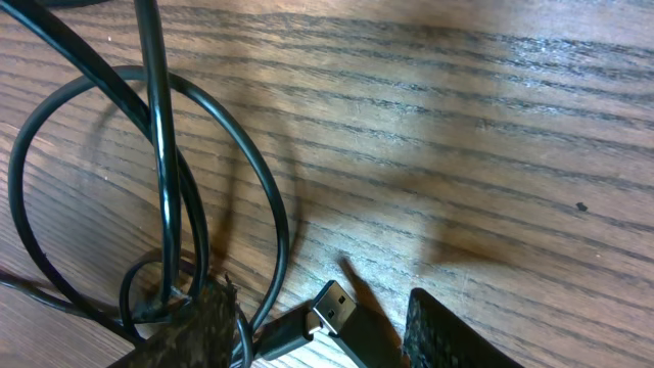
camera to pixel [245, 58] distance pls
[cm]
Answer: I'd estimate 10.8 centimeters.
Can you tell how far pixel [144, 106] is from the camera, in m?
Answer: The depth is 0.087 meters.
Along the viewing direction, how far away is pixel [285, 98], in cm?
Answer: 10.7 centimeters, roughly.
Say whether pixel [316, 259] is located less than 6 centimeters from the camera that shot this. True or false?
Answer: false
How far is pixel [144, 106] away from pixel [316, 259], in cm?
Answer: Roughly 7.3 centimeters in a straight line.
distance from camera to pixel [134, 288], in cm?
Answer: The depth is 15.9 centimeters.
